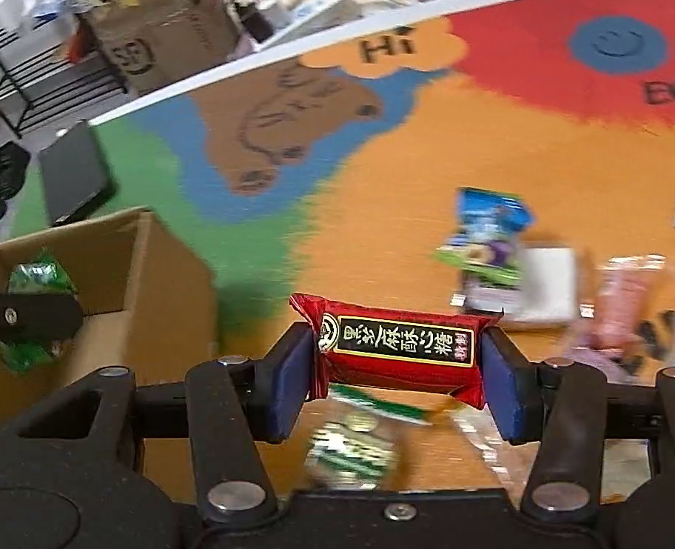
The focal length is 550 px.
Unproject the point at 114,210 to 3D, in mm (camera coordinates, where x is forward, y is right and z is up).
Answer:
(499, -215, 56)

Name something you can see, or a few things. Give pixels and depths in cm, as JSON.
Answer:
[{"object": "red bar packet", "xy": [402, 349], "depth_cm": 13.6}]

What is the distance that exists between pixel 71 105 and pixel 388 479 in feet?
7.583

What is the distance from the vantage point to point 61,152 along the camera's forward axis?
1.860ft

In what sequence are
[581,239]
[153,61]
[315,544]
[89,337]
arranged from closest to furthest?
[315,544]
[581,239]
[89,337]
[153,61]

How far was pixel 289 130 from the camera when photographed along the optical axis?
0.481 meters

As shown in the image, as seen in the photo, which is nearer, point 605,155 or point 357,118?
point 605,155

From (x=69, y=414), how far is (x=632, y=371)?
295 millimetres

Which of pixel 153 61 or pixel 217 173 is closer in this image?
pixel 217 173

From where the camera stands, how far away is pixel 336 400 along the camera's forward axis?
317 millimetres

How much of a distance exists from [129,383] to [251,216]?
1.162 feet

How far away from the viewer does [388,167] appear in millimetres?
423

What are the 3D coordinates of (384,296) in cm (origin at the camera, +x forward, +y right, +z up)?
(36.5, 3.1, -1.5)

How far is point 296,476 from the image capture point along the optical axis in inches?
12.38

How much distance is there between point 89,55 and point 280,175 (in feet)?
6.414

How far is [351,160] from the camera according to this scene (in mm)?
438

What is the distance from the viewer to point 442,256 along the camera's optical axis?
1.023ft

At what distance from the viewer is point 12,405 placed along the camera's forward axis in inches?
13.66
